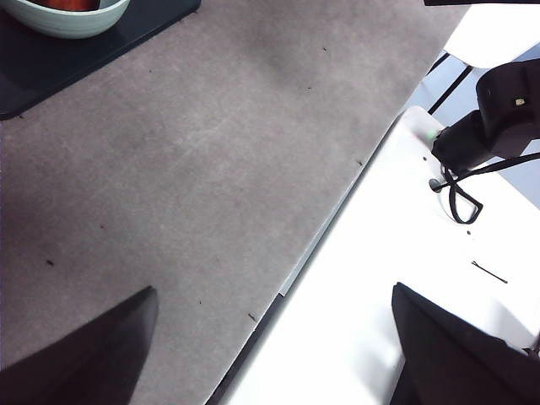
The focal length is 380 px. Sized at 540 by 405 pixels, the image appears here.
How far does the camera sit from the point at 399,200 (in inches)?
17.47

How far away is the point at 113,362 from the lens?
9.5 centimetres

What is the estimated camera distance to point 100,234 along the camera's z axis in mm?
297

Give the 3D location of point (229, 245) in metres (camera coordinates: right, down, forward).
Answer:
(-0.041, 0.038, 0.337)

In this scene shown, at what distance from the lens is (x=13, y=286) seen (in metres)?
0.261

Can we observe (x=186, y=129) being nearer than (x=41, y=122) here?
No

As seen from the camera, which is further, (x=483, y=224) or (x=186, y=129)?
(x=483, y=224)

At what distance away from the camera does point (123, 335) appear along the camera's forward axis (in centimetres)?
9.8

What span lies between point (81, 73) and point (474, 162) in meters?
0.426

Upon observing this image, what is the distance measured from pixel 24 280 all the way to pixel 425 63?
1.847ft

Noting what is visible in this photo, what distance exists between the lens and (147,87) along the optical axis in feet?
1.185

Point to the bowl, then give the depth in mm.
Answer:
(68,20), 298 mm

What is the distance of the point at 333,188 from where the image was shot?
1.344ft

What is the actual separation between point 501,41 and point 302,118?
44.03 inches

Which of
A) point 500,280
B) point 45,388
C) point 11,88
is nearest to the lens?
point 45,388

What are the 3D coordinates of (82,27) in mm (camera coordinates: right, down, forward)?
(-156, -141, 309)

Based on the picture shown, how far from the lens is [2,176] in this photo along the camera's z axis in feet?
0.928

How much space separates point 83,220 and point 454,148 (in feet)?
1.345
